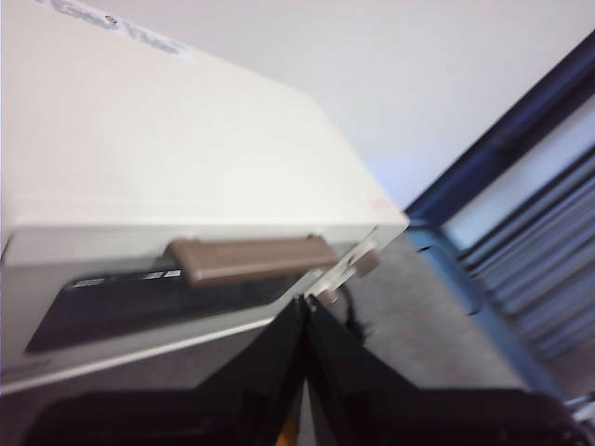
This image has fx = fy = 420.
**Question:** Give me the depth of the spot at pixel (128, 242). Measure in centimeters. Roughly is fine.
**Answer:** roughly 21cm

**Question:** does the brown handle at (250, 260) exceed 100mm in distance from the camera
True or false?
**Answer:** true

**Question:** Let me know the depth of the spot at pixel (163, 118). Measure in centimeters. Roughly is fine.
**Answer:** roughly 28cm

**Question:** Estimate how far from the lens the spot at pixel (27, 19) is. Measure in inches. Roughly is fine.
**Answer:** roughly 10in

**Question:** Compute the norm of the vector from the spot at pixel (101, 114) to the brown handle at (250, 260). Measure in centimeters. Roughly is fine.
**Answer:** roughly 12cm

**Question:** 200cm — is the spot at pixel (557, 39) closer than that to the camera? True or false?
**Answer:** true

